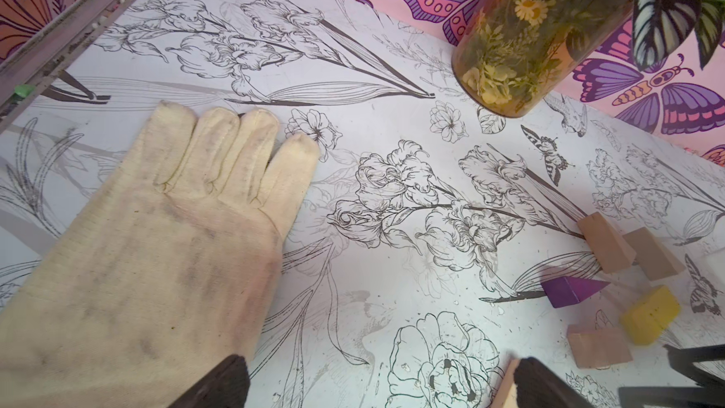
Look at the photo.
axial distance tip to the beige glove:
75 millimeters
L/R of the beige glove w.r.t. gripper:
Left
